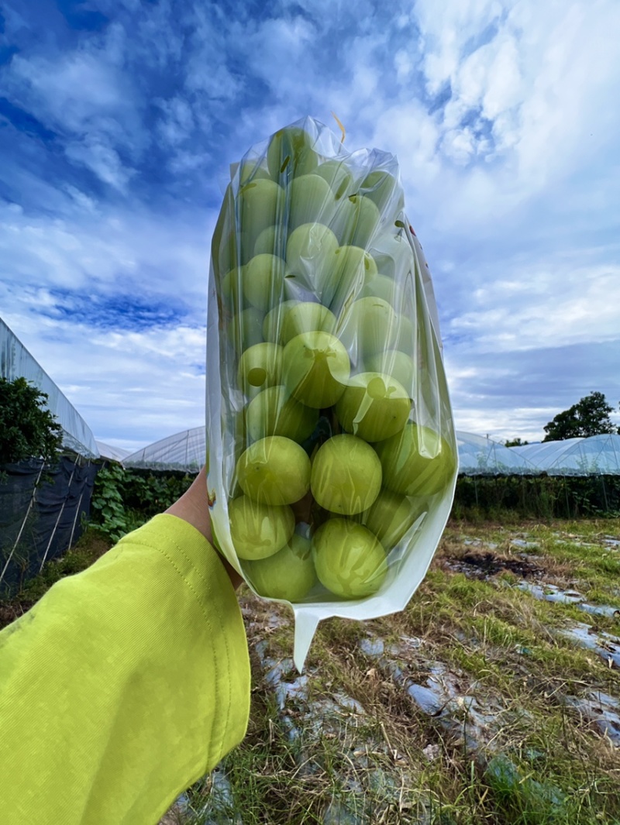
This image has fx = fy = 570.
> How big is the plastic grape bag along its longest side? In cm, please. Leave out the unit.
23.3
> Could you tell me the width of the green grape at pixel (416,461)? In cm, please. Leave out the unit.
2.9
